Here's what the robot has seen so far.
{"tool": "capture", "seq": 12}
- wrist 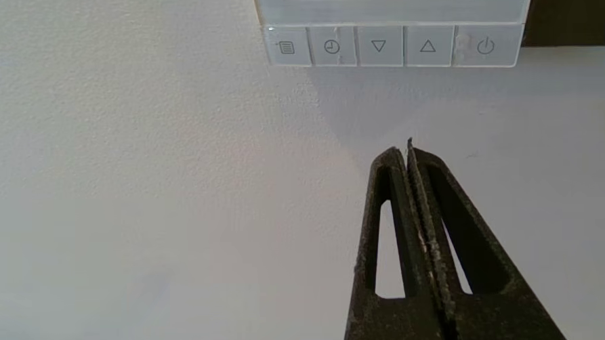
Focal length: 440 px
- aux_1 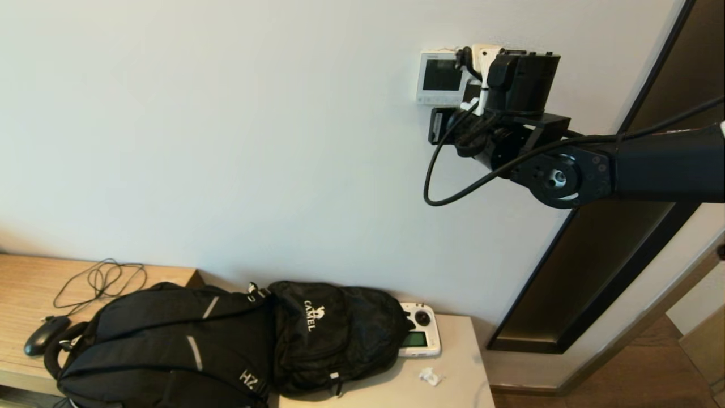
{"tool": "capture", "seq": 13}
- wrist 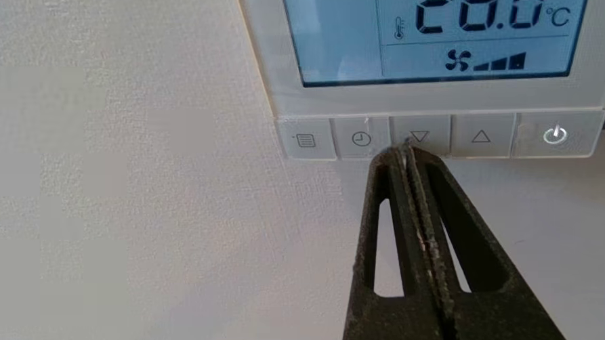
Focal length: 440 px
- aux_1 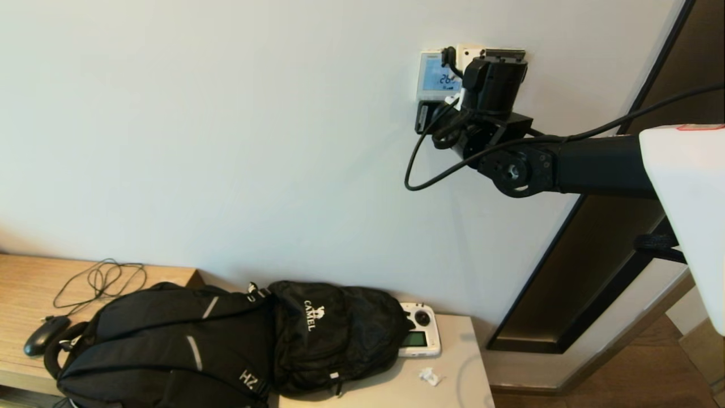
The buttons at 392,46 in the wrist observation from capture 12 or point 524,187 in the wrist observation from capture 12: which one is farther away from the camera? point 524,187 in the wrist observation from capture 12
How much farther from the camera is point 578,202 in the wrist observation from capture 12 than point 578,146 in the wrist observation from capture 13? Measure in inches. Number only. 3.7
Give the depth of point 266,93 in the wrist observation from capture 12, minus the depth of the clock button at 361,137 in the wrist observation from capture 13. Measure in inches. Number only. 2.8
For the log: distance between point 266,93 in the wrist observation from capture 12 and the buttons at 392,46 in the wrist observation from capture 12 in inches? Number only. 2.6
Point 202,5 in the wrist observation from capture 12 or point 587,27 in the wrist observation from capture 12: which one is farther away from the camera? point 202,5 in the wrist observation from capture 12
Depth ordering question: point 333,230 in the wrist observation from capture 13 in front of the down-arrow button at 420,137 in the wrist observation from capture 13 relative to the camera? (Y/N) N
